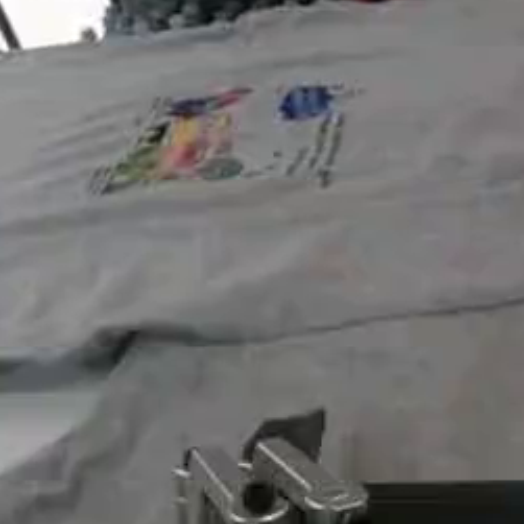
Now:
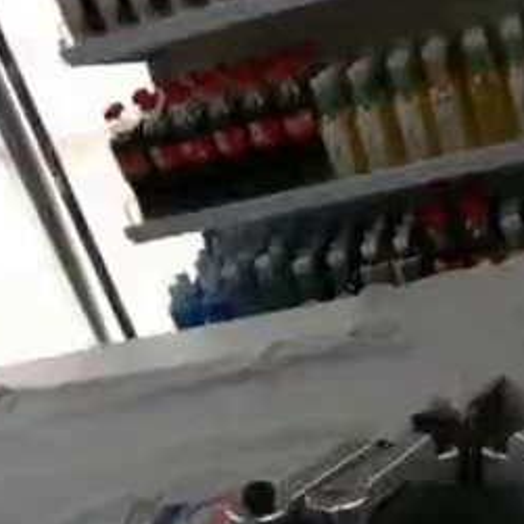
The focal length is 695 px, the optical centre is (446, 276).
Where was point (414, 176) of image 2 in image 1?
out of view
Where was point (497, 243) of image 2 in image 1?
hidden
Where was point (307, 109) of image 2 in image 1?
out of view
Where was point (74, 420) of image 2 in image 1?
[11, 103]
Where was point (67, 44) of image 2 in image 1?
out of view
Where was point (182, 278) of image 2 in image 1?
[88, 35]
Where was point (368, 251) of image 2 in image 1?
hidden
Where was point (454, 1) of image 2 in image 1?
out of view
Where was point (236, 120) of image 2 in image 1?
out of view
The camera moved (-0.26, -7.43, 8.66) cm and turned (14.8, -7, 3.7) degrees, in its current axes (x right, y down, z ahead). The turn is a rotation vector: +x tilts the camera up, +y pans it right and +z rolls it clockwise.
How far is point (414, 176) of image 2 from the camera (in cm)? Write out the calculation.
Same point in image 1: out of view, so can't triangulate
Depth by eye ~ 128.9 cm
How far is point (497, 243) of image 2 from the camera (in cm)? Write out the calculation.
Same point in image 1: hidden, so can't triangulate
Depth by eye ~ 133.8 cm
